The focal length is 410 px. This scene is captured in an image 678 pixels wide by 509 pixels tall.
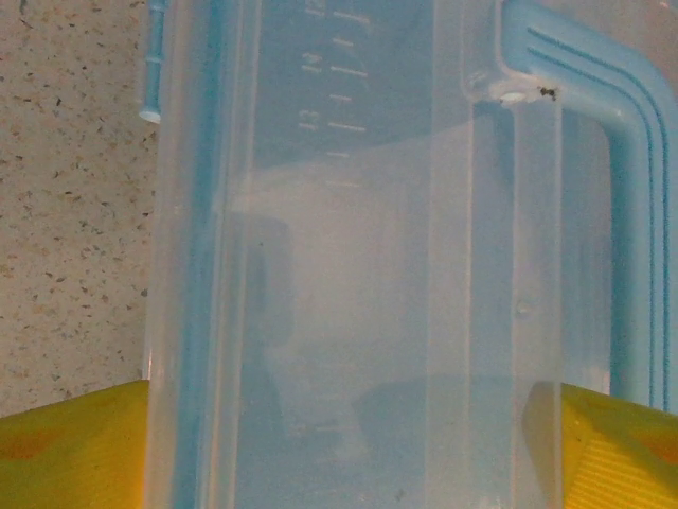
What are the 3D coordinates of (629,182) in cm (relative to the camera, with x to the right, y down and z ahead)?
(7.3, -1.8, 10.2)

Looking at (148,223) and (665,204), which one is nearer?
(665,204)

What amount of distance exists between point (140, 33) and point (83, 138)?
5.3 centimetres

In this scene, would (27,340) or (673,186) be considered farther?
(27,340)

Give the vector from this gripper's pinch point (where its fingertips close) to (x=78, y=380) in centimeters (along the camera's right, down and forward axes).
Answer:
(-10.5, 1.6, 7.0)

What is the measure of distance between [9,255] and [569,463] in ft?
0.637

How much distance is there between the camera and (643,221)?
0.332ft

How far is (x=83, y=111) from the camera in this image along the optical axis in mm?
170

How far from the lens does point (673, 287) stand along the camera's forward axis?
0.101m

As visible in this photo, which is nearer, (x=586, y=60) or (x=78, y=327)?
(x=586, y=60)

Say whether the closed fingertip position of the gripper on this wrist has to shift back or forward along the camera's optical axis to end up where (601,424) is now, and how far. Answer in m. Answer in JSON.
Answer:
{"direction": "back", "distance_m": 0.024}

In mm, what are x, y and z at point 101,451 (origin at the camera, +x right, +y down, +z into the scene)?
(-41, 34, 70)

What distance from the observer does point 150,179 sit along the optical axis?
0.176m

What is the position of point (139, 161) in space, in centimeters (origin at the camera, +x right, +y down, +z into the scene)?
(-8.5, -3.9, 17.5)

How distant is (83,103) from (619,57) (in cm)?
18.9

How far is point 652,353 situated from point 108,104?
0.208m

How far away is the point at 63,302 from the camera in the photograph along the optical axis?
0.163m

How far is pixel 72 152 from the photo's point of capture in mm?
168

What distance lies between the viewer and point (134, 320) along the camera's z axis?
6.74 inches

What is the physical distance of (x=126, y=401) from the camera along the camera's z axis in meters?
0.080

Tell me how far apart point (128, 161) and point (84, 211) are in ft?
0.090

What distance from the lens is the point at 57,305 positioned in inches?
6.41

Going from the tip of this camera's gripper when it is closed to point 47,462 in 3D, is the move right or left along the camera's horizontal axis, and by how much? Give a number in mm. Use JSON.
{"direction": "left", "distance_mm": 44}

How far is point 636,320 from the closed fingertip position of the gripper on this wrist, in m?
0.075

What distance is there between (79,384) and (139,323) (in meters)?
0.032
